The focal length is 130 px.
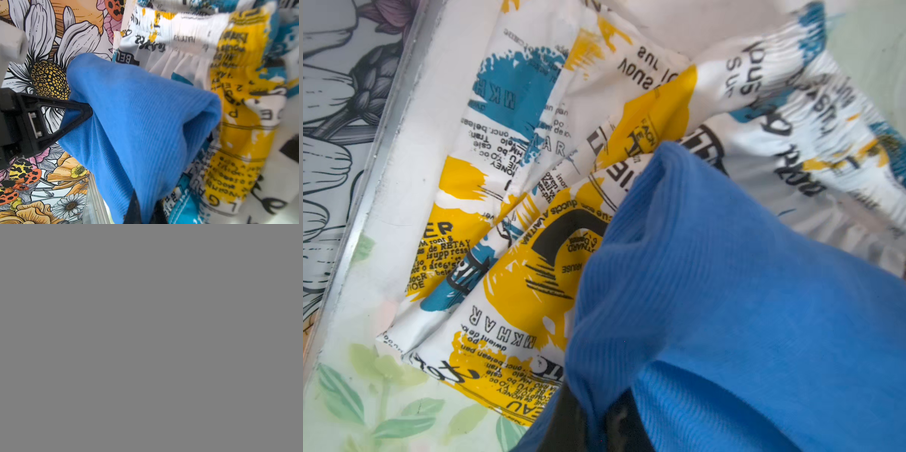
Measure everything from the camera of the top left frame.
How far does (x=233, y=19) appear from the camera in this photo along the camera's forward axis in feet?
0.279

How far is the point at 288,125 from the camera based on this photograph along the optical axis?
0.224 feet

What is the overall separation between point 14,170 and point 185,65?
1.638ft

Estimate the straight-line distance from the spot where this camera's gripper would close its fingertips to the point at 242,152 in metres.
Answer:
0.070

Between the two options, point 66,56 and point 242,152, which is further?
point 66,56

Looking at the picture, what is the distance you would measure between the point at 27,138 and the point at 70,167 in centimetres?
34.4

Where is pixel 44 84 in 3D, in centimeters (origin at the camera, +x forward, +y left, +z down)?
(30.2, 25.9, -6.3)

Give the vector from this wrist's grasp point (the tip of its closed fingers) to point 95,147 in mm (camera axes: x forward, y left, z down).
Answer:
(60, 63, -13)

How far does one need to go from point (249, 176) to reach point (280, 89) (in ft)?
0.161

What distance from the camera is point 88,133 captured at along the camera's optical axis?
0.173 meters

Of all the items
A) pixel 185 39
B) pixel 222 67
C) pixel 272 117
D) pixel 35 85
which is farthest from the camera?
pixel 35 85

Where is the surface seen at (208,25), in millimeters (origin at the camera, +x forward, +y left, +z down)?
(97, -43, -59)

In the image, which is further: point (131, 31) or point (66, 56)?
point (66, 56)

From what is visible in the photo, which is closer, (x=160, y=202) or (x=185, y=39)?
(x=160, y=202)

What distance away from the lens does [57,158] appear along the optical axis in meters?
0.385

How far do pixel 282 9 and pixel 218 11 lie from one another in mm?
41

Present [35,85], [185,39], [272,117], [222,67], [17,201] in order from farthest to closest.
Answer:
1. [17,201]
2. [35,85]
3. [185,39]
4. [222,67]
5. [272,117]

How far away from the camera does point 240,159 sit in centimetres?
7.8

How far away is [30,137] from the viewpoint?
0.465 ft

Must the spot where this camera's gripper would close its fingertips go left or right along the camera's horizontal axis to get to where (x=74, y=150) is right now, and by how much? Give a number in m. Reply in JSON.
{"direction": "left", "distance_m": 0.103}

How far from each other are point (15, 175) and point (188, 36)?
1.721 feet

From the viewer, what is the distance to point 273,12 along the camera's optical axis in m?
0.071

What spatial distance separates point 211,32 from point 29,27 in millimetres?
351

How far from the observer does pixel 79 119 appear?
0.591 feet

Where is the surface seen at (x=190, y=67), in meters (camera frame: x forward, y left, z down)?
(0.109, -0.035, -0.035)

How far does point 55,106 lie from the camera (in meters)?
0.167

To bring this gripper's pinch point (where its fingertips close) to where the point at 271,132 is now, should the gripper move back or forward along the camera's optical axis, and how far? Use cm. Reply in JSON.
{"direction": "back", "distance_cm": 2.2}
